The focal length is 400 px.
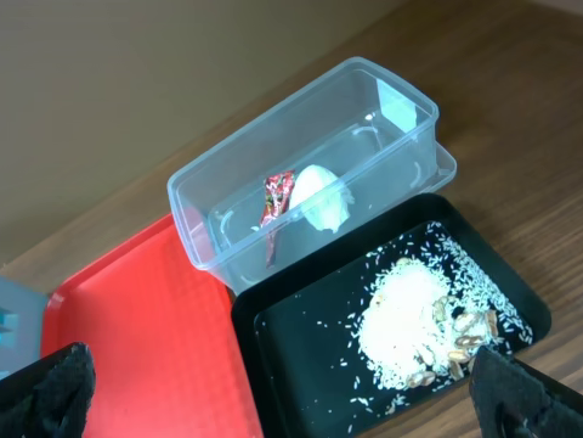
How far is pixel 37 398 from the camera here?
72 mm

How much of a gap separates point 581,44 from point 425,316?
17.29 inches

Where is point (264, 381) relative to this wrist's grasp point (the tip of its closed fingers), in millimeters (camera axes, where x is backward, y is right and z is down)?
(-313, -26, 134)

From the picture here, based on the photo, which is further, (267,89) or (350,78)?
(267,89)

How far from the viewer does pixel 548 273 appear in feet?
1.250

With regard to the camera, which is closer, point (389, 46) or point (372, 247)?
point (372, 247)

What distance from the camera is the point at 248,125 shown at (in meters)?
0.530

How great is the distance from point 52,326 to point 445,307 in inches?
22.10

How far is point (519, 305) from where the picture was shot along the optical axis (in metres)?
0.365

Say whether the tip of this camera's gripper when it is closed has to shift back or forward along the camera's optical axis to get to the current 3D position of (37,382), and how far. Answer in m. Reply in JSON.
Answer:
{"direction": "back", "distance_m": 0.023}

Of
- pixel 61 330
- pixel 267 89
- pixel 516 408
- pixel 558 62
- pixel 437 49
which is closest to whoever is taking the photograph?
pixel 516 408

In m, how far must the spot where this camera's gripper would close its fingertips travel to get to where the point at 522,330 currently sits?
0.343

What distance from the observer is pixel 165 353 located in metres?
0.491

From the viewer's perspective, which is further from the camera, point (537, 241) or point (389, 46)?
point (389, 46)

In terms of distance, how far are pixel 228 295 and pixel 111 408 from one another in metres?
0.196

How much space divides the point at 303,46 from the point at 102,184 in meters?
0.461

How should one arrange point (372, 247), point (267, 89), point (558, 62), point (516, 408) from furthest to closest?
point (267, 89) > point (558, 62) > point (372, 247) > point (516, 408)

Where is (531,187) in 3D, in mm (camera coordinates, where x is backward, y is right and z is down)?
(-438, 264, -34)

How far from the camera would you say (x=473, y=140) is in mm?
506

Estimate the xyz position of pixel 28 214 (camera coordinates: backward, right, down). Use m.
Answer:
(-0.729, -0.499, -0.008)

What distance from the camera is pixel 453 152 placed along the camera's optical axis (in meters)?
0.506

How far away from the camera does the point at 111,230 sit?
0.693 metres

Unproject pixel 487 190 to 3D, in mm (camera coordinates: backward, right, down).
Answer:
(-458, 226, -33)

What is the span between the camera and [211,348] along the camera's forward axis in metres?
0.469

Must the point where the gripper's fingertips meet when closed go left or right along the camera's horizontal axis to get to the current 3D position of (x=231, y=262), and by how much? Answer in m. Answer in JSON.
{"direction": "left", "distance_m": 0.064}

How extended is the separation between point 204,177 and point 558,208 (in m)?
0.423

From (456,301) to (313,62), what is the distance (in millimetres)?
537
